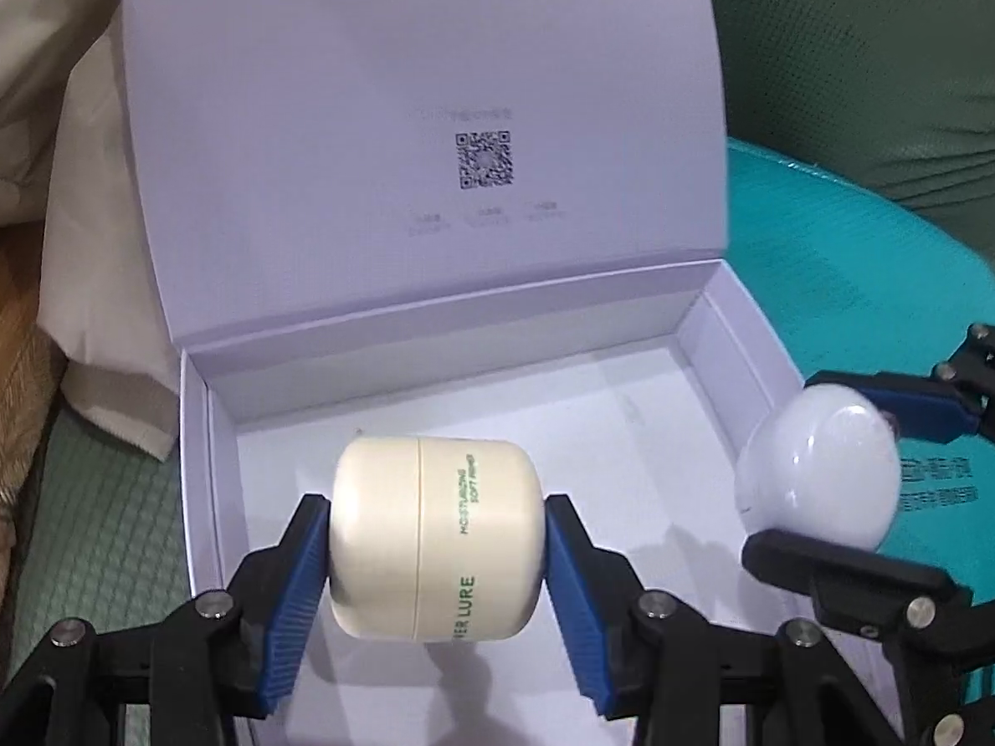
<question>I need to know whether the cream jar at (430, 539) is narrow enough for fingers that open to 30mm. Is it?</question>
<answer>No</answer>
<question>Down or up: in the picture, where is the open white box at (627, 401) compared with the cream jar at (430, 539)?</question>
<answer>Up</answer>
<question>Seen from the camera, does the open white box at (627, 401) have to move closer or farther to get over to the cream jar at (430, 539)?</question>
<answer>Closer</answer>
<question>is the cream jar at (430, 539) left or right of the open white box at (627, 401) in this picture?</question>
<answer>Left</answer>
